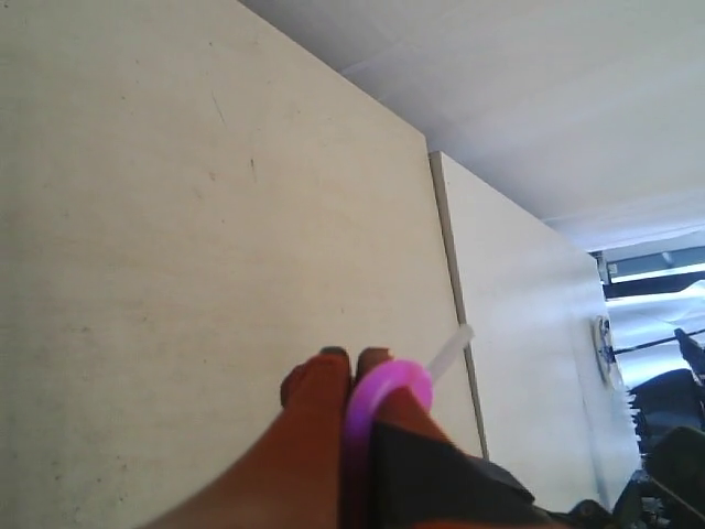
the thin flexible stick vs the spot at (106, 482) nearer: thin flexible stick
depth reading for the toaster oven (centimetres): Not in frame
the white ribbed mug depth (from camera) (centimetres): White ribbed mug not visible
